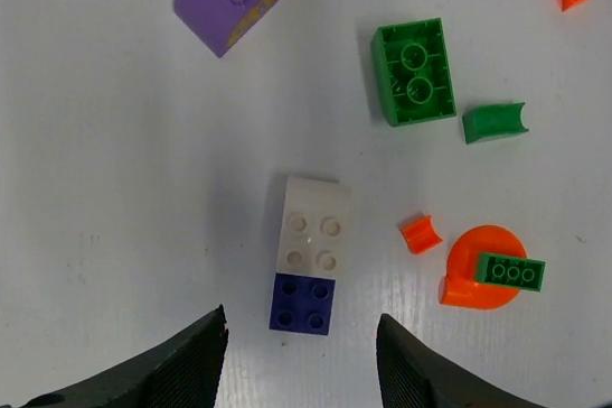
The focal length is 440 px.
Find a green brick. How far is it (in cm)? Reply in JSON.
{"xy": [413, 72], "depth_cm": 21.4}
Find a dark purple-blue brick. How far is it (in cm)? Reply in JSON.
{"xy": [303, 304], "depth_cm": 22.8}
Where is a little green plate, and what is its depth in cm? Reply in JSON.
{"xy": [510, 270], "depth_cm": 22.3}
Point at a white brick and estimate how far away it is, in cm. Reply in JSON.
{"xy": [316, 224], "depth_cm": 20.6}
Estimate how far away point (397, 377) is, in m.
0.11
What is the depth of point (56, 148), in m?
0.22
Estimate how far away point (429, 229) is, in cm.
23.6
